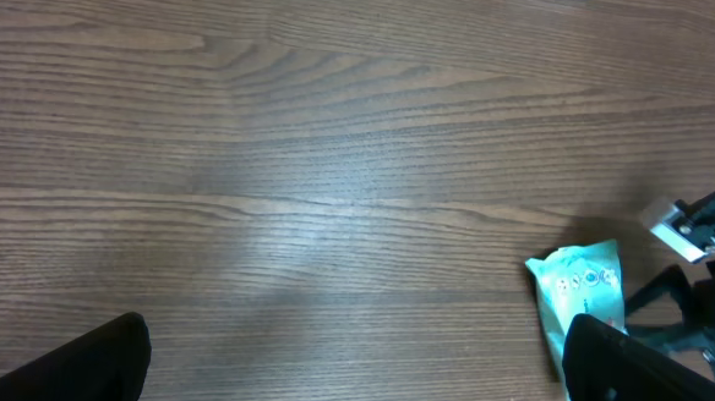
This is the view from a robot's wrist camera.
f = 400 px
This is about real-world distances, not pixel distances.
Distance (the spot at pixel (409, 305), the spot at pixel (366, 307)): 3.5 cm
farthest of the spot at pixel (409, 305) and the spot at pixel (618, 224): the spot at pixel (618, 224)
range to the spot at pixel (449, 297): 32.4 cm
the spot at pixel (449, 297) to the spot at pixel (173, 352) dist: 20.9 cm
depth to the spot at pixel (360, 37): 32.9 cm
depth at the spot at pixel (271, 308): 28.8 cm
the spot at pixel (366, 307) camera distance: 30.6 cm
